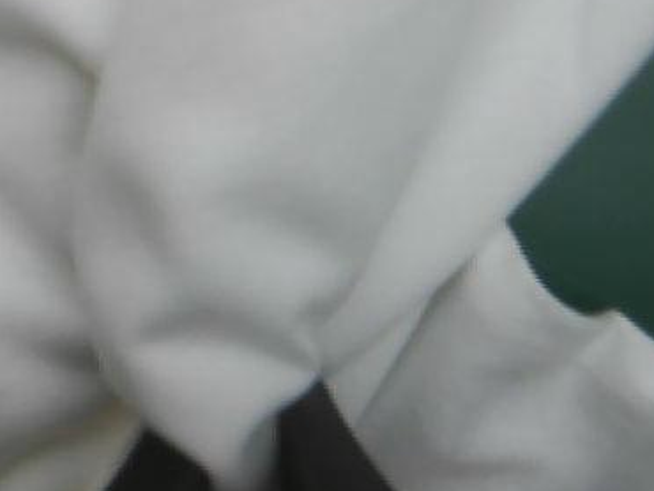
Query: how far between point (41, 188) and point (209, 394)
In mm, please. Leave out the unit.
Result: 35
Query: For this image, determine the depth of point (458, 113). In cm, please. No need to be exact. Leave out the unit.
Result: 12
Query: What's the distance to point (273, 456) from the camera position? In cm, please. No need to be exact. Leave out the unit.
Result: 11
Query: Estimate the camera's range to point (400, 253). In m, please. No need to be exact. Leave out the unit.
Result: 0.12
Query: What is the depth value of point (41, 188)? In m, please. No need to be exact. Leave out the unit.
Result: 0.11
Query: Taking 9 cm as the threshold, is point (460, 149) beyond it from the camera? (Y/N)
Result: Y
